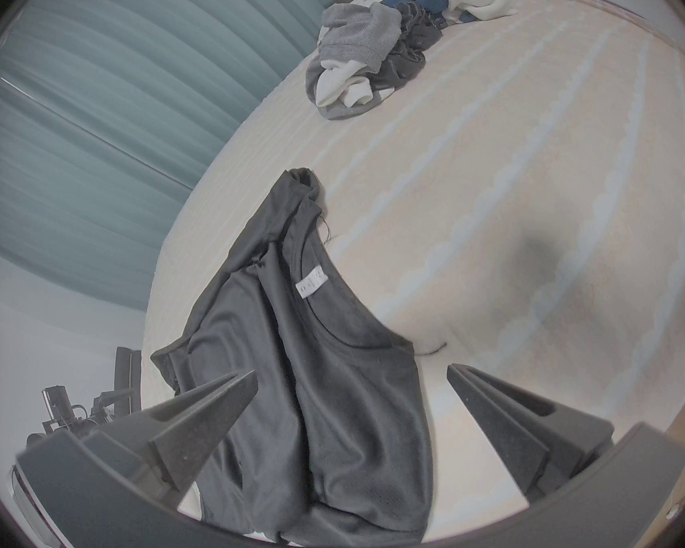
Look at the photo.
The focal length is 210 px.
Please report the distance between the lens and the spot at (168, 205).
~125.6 cm
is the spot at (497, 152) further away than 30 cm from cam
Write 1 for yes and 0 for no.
0
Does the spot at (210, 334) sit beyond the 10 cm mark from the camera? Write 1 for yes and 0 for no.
1
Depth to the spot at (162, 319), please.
~55.7 cm
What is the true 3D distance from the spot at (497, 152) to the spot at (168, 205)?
~188.4 cm
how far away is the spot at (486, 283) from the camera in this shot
~12.1 cm
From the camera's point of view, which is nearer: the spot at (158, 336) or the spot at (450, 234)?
the spot at (450, 234)
